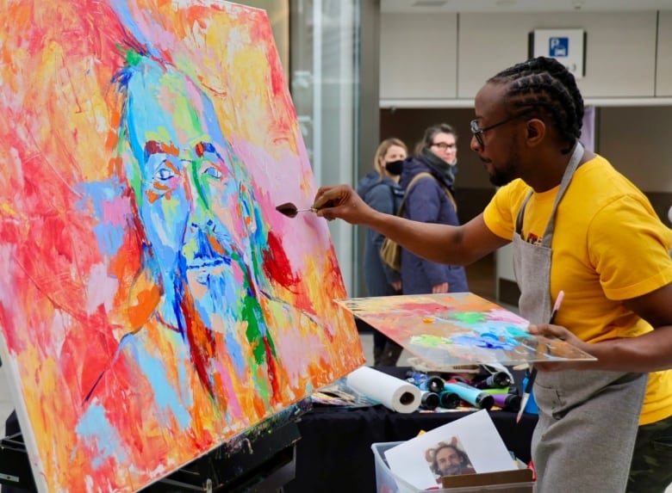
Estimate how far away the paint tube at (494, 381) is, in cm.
257.0
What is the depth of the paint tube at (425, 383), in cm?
255.3
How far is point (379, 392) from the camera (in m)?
2.404
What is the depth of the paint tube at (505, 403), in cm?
241.2
